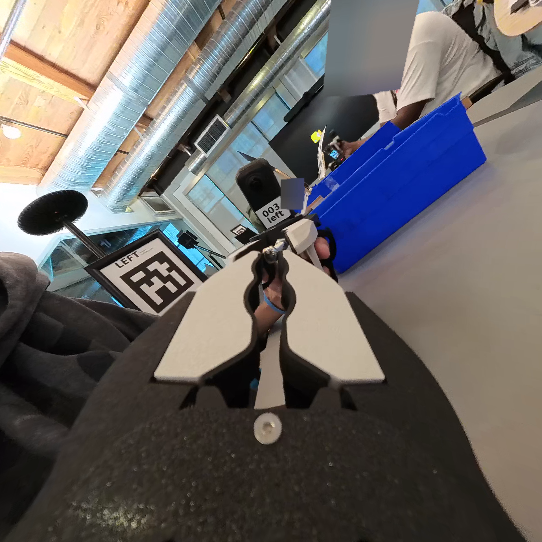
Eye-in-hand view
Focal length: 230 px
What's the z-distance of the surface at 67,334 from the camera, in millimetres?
304 mm
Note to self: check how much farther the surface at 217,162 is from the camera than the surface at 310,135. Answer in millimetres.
1341 mm
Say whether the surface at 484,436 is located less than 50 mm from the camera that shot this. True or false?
False
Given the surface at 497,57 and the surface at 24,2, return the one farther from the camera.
The surface at 24,2
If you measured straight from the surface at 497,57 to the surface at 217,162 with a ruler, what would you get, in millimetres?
4756 mm
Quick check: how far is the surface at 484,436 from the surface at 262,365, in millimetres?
275 mm
